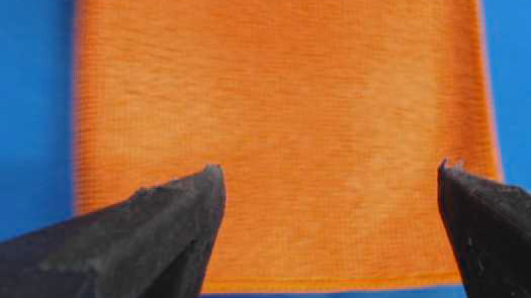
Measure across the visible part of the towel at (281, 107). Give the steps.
Actual size ≈ 15.5 cm
Opposite edges: (76, 107), (489, 107)
Size in the image = 489 - 76 = 413 px
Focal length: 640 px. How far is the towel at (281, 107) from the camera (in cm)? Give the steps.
Distance = focal length · actual size / size in the image = 640 · 15.5 / 413 = 24.0 cm
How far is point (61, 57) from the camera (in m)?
0.23
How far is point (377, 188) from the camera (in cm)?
23.8
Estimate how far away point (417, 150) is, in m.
0.24
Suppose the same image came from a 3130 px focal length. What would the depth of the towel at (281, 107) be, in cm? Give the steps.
Distance = focal length · actual size / size in the image = 3130 · 15.5 / 413 = 117.5 cm
